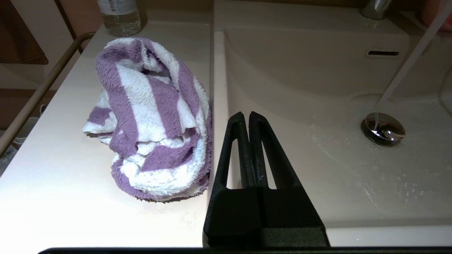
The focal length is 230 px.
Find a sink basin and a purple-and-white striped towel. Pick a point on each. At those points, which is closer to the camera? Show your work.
Sink basin: pixel (317, 88), depth ≈ 41.5 cm
Purple-and-white striped towel: pixel (151, 120), depth ≈ 22.1 cm
Depths: 22.1 < 41.5
Answer: purple-and-white striped towel
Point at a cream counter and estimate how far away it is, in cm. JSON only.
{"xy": [52, 198], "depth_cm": 22.1}
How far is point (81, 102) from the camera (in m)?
0.309
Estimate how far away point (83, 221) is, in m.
0.209
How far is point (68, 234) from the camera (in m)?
0.200
